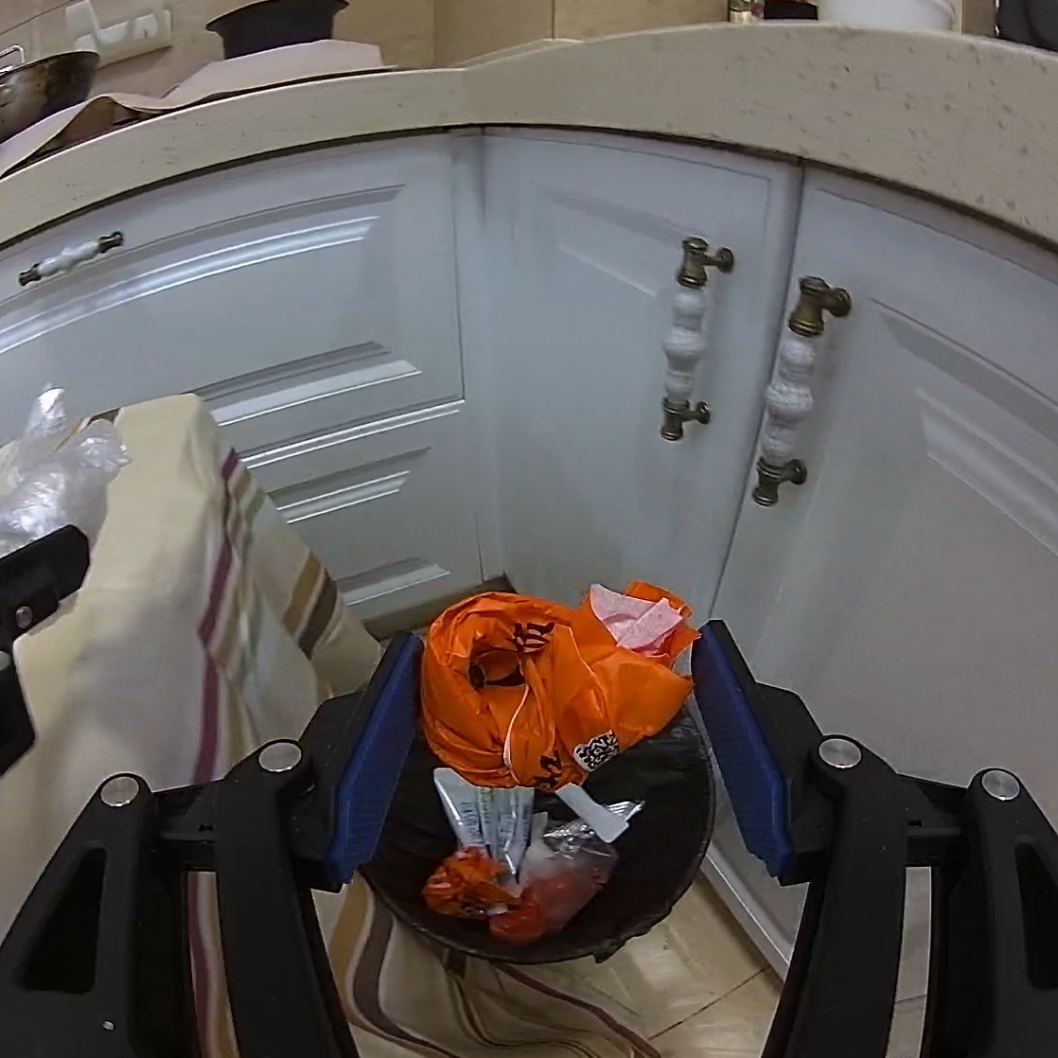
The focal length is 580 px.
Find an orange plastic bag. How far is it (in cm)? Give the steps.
Pixel: (531, 692)
Edge pixels: (420, 683), (682, 703)
Size in pixels = sqrt((682 - 420)^2 + (703 - 683)^2) = 263 px
Actual size: about 4.9 cm
Distance = focal length * actual size / size in pixels = 580 * 4.9 / 263 = 10.8 cm
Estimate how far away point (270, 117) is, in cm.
37.9
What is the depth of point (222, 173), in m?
0.399
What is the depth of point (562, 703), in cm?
10.0
